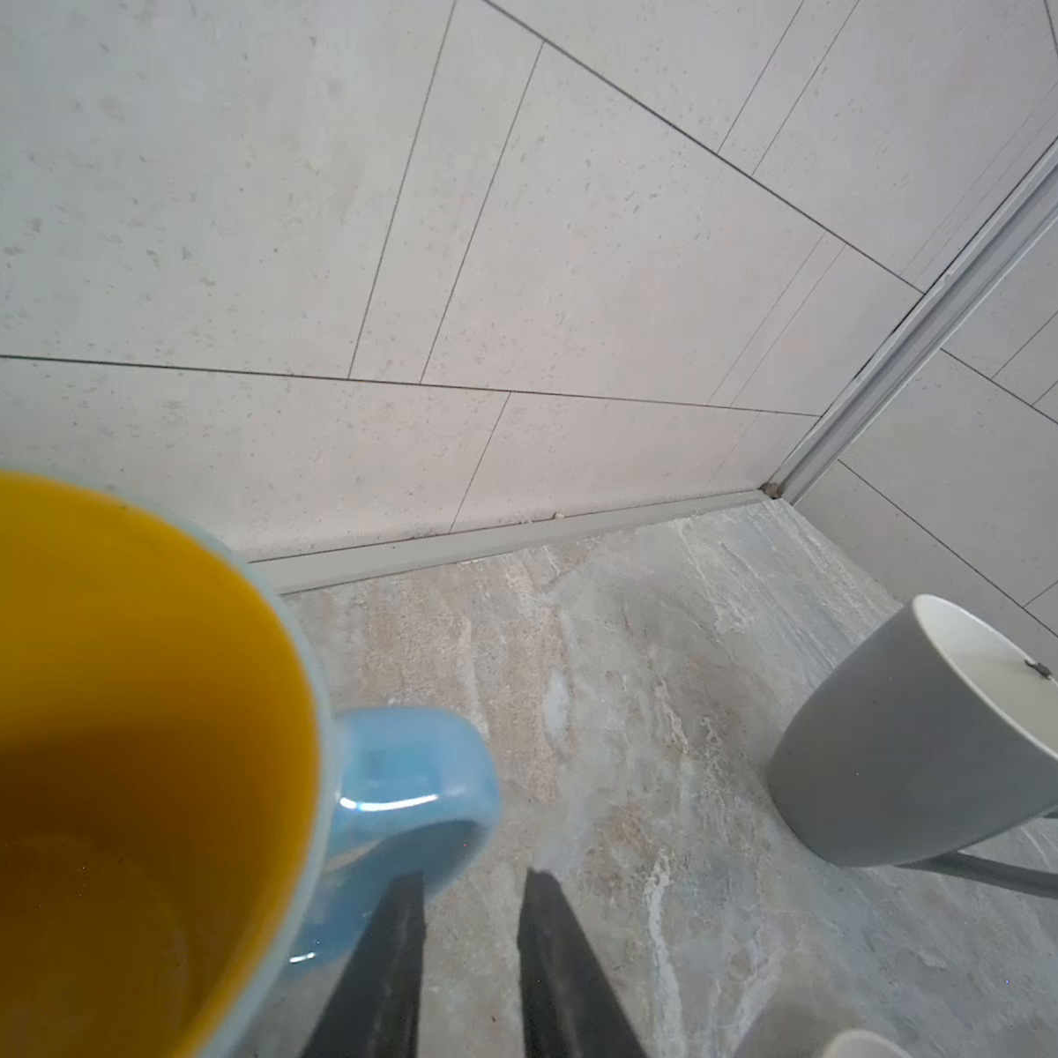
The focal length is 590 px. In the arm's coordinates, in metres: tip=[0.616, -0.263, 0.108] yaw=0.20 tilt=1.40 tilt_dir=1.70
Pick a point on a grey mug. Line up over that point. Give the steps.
Grey mug: pixel (936, 743)
Where the gripper would land: below the image
Offset right in the image ≈ 0.195 m
Offset up in the image ≈ 0.090 m
Image right, in the arm's axes = (cos(yaw), sin(yaw)) = (cos(0.20), sin(0.20)) = (0.980, 0.199)
Image up, in the arm's axes = (-sin(yaw), cos(yaw)) = (-0.199, 0.980)
Move = offset right × image right + offset up × image up = 0.195 × (0.980, 0.199) + 0.090 × (-0.199, 0.980) = (0.173, 0.127) m
Goal = tip + move = (0.616, -0.263) + (0.173, 0.127) = (0.789, -0.136) m
Distance to move = √(0.173² + 0.127²) = 0.215 m
Lined up to begin with (within 0.02 m)? 0.215 ≥ 0.02, so no
